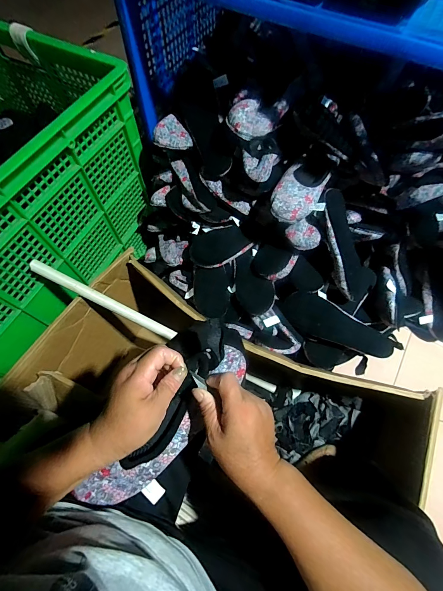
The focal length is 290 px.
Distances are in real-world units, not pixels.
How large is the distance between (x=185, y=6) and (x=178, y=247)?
22.48 inches

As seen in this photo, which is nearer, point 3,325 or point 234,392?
point 234,392

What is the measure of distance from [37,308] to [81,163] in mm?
331

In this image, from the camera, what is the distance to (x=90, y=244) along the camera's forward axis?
29.62 inches

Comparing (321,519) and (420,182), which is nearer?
(321,519)

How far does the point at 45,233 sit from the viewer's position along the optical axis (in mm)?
615

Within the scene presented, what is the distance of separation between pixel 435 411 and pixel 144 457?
0.52 meters

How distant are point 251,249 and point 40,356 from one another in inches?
21.75

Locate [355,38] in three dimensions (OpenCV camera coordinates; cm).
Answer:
(20.5, -39.2, 45.0)

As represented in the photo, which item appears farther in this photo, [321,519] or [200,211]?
[200,211]

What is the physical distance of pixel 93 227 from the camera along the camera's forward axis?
0.74m

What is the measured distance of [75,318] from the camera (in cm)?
65.7

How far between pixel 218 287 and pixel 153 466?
1.497 feet

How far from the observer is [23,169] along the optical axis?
0.51 metres

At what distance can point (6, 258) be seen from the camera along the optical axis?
561mm

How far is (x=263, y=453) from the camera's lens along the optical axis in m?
0.32

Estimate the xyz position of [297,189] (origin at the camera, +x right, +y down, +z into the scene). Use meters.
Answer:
(0.165, -0.232, 0.643)

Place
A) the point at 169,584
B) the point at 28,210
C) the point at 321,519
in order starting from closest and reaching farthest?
the point at 169,584 → the point at 321,519 → the point at 28,210

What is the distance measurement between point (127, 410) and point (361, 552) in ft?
0.86

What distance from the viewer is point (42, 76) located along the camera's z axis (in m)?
0.74

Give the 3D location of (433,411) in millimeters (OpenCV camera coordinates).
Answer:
(386, 212, 536)

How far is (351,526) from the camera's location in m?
0.30

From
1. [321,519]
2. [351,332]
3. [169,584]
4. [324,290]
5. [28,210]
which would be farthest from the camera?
[324,290]
